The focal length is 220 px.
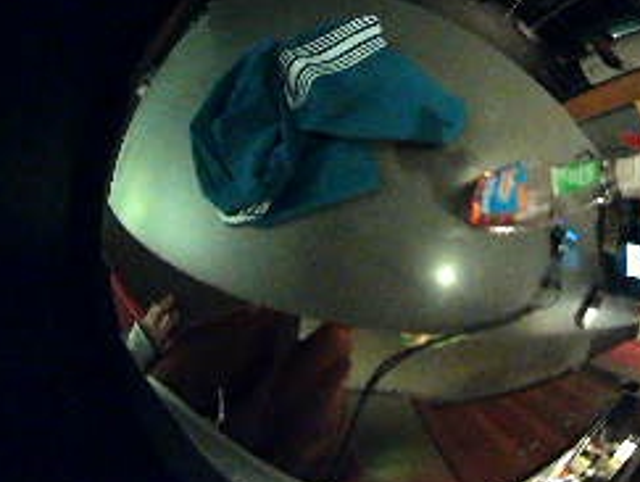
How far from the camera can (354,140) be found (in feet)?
0.91

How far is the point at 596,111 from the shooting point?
132 millimetres

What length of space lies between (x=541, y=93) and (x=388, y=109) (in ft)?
1.41

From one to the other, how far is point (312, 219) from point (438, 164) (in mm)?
206

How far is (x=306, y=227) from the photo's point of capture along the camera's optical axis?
1.020 ft

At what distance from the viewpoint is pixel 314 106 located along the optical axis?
0.27 meters

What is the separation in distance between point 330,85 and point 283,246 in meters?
0.23

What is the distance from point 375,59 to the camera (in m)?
0.28

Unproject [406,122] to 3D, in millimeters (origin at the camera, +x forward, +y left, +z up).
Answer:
(268, -112, 175)

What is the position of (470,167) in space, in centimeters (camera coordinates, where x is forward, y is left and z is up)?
(27.1, -23.0, 12.2)

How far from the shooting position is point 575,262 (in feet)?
0.78

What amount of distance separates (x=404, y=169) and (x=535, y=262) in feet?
1.05

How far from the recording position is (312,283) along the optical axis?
315mm

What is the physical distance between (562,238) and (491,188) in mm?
255

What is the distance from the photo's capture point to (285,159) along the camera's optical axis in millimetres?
268

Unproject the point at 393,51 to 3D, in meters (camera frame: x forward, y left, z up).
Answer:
(0.268, -0.081, 0.328)

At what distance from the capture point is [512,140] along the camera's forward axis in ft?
0.84

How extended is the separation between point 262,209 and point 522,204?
0.33 metres
